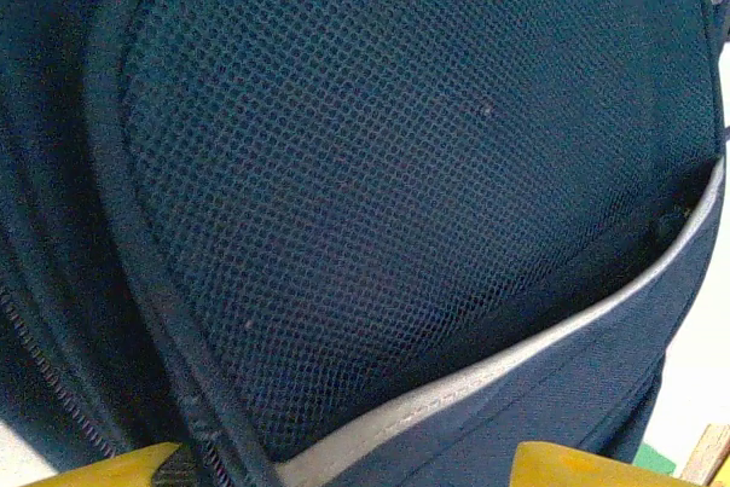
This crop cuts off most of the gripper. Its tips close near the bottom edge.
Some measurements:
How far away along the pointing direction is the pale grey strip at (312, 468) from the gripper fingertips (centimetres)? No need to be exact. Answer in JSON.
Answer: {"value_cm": 1}
